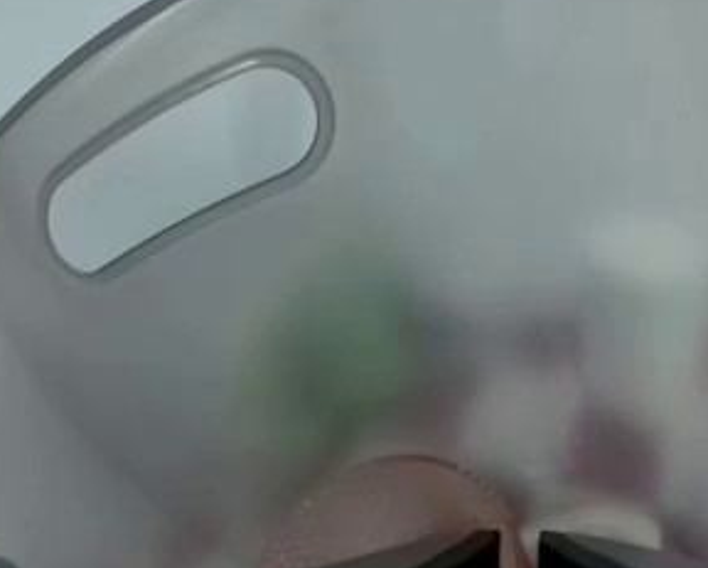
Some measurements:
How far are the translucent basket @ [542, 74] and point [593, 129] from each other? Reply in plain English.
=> The distance is about 4.0 centimetres.
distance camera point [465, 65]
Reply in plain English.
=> About 18.2 centimetres from the camera.
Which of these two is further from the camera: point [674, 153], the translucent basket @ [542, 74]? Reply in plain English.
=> I'd go with the translucent basket @ [542, 74].
